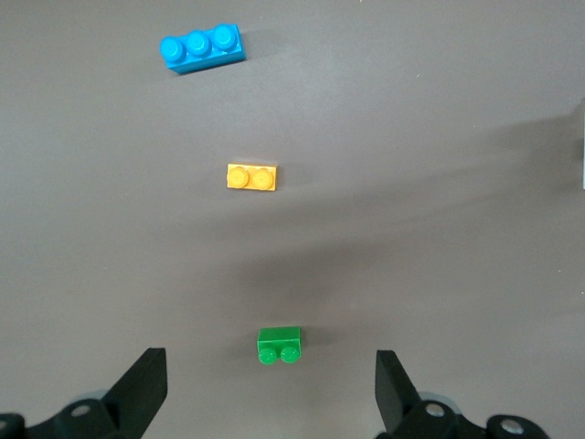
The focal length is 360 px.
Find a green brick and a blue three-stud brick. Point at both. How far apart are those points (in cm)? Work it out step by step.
Green brick: at (279, 346), depth ≈ 51.5 cm
Blue three-stud brick: at (202, 50), depth ≈ 41.1 cm
Gap across the image ≈ 38.9 cm
Depth gap = 51.5 − 41.1 = 10.4 cm
Total distance = √(gap across the image² + depth gap²) = √(38.9² + 10.4²) = 40.3 cm
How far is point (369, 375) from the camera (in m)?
0.574
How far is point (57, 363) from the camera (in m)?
0.567
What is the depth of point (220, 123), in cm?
47.8
